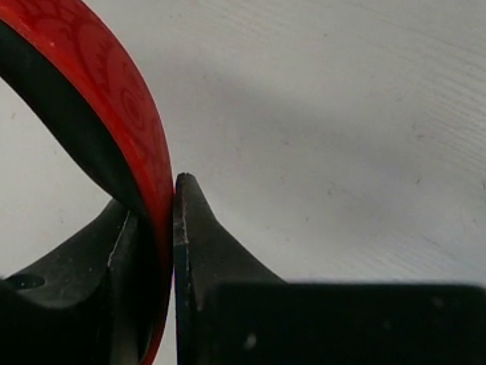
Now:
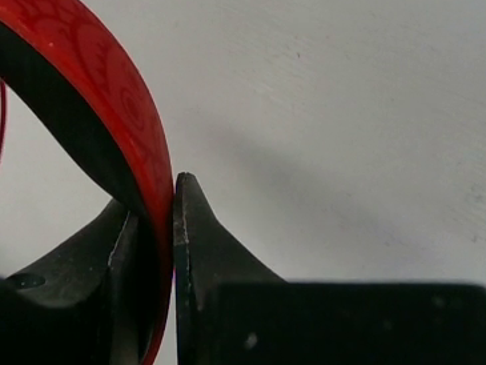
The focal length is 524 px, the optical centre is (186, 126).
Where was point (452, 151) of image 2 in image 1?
[391, 87]
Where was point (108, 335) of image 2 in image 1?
on the gripper
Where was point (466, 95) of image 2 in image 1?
[403, 24]
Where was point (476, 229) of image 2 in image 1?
[419, 171]
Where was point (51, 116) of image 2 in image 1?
on the gripper
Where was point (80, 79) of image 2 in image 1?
on the gripper
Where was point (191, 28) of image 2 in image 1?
out of view
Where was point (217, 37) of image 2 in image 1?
out of view
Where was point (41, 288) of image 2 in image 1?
on the gripper
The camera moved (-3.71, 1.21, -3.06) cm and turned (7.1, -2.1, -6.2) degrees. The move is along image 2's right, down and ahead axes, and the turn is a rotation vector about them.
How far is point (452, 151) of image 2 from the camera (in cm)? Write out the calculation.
In image 1: (391, 87)
Lens distortion: small
Without the rotation = (391, 87) rotated by (-7.1, 2.1, 6.2) degrees = (413, 176)
Disparity in x = 413 - 452 = -39 px
Pixels from centre = 413 - 186 = 227 px
Depth = (focal length * move right - pixels from centre * move ahead) / disparity = (524 * (-3.71) - 227 * (-3.06)) / (-39) = (-1944.04 - (-694.62)) / (-39) = -1249.42 / (-39) = 32.0 cm
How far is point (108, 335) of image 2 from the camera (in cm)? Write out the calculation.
In image 1: it moves with the camera, so can't triangulate
Depth by eye ≈ 7.7 cm
